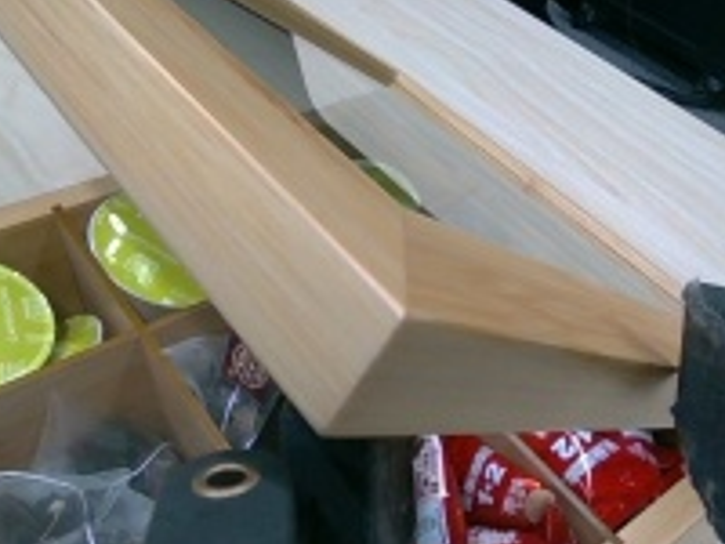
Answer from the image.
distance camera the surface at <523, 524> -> About 8.5 in
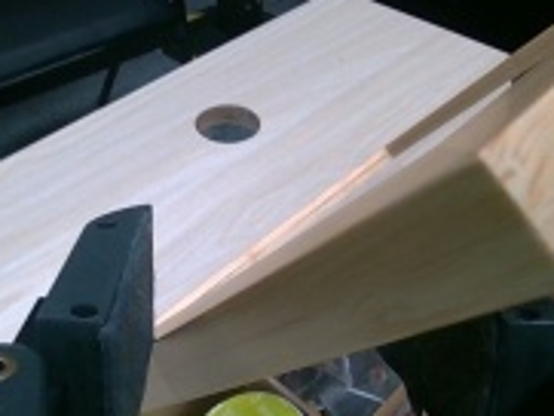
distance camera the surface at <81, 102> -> About 63.0 in
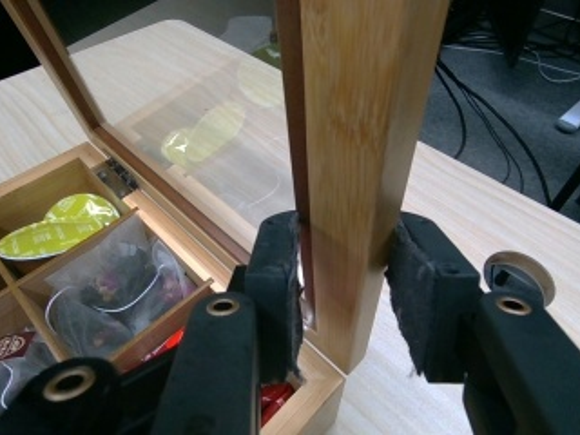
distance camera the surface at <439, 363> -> About 3.0 in
